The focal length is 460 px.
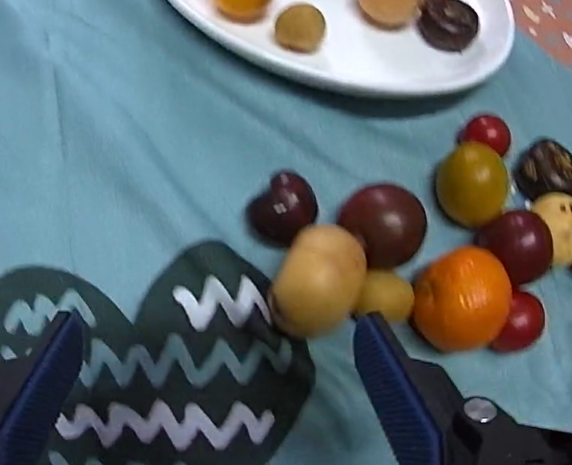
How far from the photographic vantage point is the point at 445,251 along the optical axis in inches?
8.75

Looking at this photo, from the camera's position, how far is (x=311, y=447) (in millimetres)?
175

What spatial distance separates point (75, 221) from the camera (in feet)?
0.617

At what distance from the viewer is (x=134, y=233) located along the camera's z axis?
192 mm

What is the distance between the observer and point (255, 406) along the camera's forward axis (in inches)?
6.98

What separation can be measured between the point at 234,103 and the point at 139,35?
7.2 centimetres

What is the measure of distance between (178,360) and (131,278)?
4.0cm

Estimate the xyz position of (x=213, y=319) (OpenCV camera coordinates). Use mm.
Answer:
(-29, 36, 185)

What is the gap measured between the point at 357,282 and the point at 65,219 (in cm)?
12.8

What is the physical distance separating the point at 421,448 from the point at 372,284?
0.111 m

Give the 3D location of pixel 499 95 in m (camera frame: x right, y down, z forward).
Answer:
(0.145, -0.087, 0.273)

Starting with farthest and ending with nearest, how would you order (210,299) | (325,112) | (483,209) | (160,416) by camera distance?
(325,112), (483,209), (210,299), (160,416)

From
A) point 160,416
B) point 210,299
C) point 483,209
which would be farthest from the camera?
point 483,209

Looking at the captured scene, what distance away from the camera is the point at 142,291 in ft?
0.602

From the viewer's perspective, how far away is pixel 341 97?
0.791ft

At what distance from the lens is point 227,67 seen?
9.19 inches

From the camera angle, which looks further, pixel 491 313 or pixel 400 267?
pixel 400 267

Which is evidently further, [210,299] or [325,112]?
[325,112]

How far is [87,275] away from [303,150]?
119 millimetres

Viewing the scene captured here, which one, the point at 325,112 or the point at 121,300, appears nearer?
the point at 121,300

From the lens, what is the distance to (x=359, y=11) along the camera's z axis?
0.273 meters

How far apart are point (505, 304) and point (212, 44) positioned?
0.200 m

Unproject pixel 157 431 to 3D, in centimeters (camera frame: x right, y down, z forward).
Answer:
(-4.8, 8.0, 16.4)
